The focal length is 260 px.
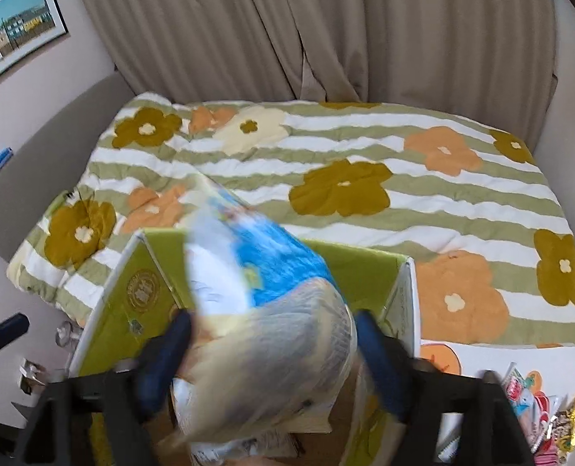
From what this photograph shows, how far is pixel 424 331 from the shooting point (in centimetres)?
40.4

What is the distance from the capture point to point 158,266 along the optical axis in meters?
0.242

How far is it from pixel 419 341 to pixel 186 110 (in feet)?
3.861

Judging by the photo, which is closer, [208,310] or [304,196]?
[208,310]

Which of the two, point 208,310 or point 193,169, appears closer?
point 208,310

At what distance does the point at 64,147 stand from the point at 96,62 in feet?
1.763

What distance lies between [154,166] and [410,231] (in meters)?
0.818

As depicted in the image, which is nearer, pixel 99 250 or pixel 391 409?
pixel 391 409

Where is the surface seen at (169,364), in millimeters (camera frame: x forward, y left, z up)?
(72, 40, -45)

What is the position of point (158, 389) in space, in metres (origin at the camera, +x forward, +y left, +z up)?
(0.061, 0.040, -0.049)

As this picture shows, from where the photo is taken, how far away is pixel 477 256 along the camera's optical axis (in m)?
0.467

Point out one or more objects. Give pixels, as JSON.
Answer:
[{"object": "blurred blue-and-white snack bag", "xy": [267, 296]}]

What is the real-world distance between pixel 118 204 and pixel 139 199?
70 mm

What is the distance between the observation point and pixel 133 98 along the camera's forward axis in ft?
3.366

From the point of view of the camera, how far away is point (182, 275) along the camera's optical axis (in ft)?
0.822

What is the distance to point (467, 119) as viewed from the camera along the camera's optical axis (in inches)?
31.35

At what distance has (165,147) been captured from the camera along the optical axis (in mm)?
834

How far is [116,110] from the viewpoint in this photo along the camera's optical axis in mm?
932
